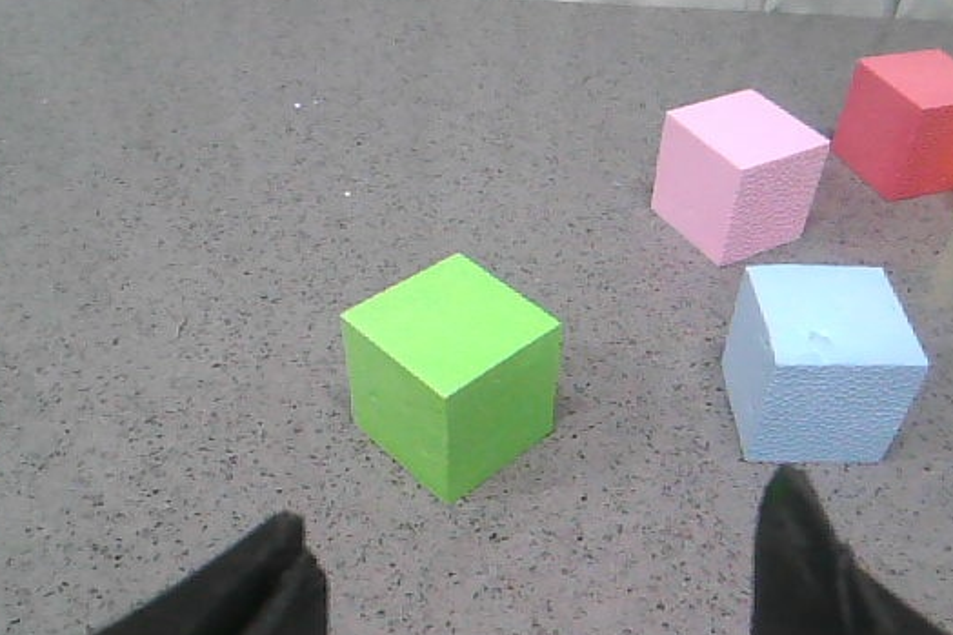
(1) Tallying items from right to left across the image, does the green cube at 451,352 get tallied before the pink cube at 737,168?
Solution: No.
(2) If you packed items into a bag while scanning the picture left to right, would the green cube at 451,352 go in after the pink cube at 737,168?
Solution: No.
